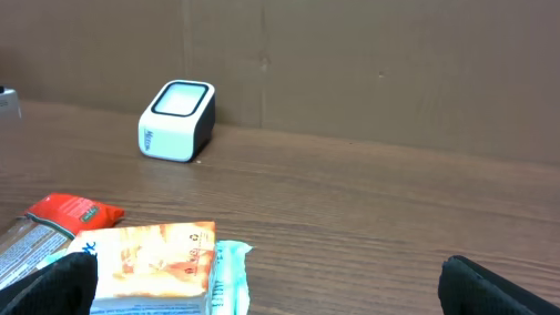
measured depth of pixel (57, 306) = 0.080 metres
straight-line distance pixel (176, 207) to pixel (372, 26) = 0.386 metres
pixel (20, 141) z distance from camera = 0.570 metres
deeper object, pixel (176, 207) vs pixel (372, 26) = pixel (372, 26)
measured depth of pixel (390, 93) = 0.579 metres
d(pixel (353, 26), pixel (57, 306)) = 0.547 metres
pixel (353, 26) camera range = 0.546 metres
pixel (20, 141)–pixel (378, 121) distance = 0.590 metres
